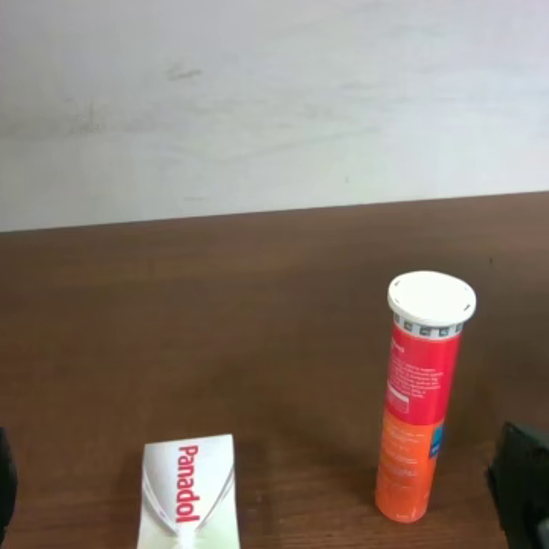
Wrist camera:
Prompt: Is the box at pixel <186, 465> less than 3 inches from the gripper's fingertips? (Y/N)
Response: N

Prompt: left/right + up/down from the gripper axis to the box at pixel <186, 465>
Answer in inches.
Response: Left by 1.4 inches, then down by 5.3 inches

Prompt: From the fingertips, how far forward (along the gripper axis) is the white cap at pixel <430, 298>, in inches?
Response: ~4.1 inches

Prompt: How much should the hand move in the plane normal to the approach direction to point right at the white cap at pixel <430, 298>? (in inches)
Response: Right by 2.8 inches, then down by 0.9 inches

